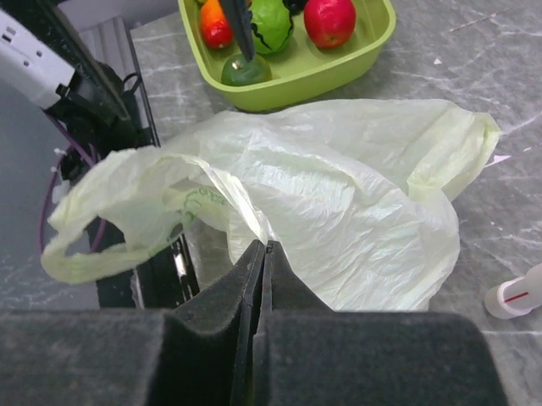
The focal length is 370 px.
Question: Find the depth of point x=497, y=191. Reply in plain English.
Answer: Roughly 44.7cm.

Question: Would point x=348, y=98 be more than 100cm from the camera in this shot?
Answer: no

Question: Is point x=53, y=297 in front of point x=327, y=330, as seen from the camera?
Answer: no

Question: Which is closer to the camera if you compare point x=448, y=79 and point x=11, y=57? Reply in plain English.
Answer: Point x=11, y=57 is the nearer one.

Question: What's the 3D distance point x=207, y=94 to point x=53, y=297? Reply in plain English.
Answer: About 36.3cm.

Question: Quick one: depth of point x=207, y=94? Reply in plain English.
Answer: Close to 58.6cm.

